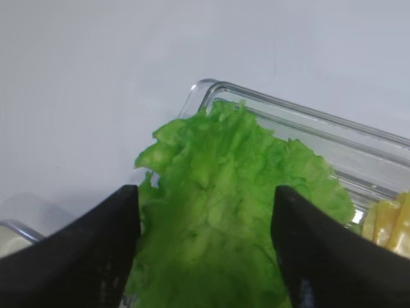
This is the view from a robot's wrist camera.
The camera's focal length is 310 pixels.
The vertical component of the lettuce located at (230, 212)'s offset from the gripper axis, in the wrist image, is 0.03 m down.
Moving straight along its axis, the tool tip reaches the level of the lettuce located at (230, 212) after 0.04 m.
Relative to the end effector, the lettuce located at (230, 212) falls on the right.
